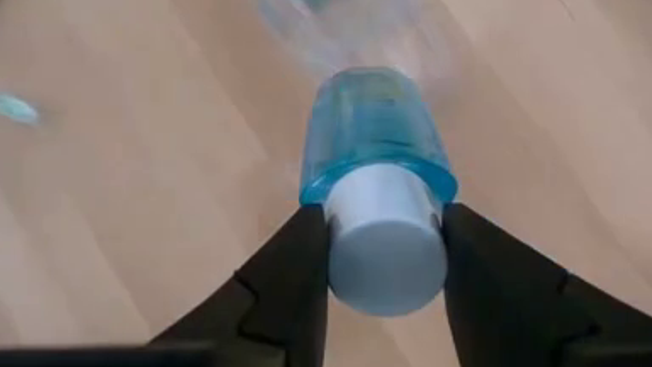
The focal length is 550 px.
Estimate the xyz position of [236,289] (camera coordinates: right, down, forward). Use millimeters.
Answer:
(-11, 13, 71)

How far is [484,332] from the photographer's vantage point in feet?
0.271

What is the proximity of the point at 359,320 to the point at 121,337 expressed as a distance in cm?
16.8

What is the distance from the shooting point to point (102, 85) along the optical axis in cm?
37.6

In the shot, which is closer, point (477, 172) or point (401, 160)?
point (401, 160)

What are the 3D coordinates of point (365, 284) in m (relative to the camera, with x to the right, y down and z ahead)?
(0.007, 0.017, 0.097)

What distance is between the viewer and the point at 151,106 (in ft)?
1.209

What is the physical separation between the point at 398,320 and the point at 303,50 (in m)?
0.176

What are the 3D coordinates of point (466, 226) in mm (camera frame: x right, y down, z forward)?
(24, 7, 94)

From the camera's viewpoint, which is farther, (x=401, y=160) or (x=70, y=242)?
(x=70, y=242)

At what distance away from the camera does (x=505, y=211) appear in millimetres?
320

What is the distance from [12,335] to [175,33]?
0.251 m

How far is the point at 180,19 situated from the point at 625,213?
0.968ft

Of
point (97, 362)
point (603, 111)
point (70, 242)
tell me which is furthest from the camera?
point (70, 242)

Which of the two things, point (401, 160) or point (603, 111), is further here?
point (603, 111)

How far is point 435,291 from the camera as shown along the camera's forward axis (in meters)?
0.098

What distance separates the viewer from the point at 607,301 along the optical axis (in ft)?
0.229

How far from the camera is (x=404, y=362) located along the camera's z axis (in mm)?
344

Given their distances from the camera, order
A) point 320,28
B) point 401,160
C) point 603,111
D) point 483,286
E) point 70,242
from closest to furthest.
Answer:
point 483,286 < point 401,160 < point 603,111 < point 320,28 < point 70,242

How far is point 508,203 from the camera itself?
0.319 m

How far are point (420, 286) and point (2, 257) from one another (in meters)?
0.402

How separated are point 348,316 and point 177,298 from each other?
11.7 cm

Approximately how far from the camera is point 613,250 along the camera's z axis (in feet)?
1.007
